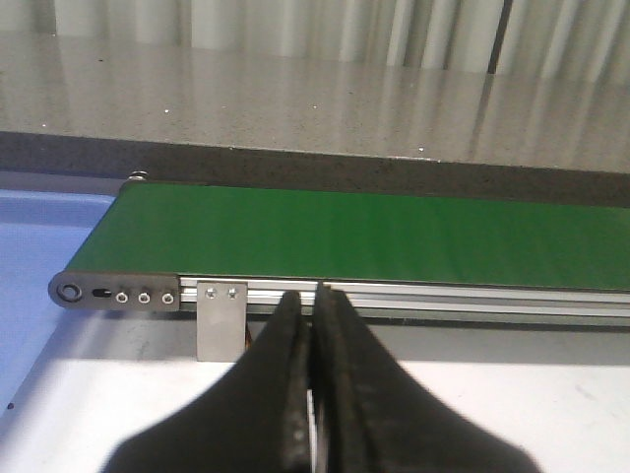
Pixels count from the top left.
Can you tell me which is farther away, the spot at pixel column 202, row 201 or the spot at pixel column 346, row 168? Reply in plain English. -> Checking the spot at pixel column 202, row 201 against the spot at pixel column 346, row 168, the farther from the camera turns out to be the spot at pixel column 346, row 168.
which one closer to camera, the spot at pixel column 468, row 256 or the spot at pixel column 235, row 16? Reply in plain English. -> Of the spot at pixel column 468, row 256 and the spot at pixel column 235, row 16, the one in front from the camera's view is the spot at pixel column 468, row 256.
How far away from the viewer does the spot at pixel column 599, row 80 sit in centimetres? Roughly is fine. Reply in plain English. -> The camera sees the spot at pixel column 599, row 80 at a depth of 116 centimetres.
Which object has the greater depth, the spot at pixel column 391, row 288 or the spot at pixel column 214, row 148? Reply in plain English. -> Ranking the spot at pixel column 391, row 288 and the spot at pixel column 214, row 148 by depth, the farther comes out as the spot at pixel column 214, row 148.
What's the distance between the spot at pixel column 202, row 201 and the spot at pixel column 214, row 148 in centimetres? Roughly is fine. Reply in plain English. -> Straight-line distance, the spot at pixel column 202, row 201 to the spot at pixel column 214, row 148: 9 centimetres.
